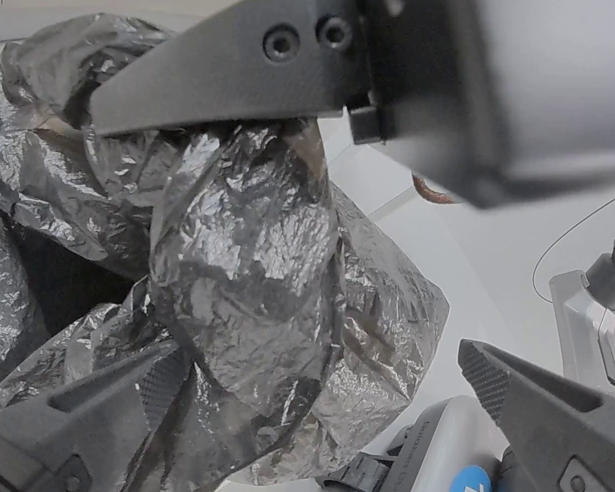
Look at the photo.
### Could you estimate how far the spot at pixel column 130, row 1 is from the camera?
about 0.389 metres

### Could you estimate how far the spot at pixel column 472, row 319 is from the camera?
about 1.040 metres

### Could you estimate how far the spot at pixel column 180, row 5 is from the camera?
about 0.473 metres

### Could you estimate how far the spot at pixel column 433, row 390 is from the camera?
about 0.718 metres

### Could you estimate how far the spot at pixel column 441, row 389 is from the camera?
about 0.740 metres

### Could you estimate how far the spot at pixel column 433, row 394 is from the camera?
about 0.708 metres

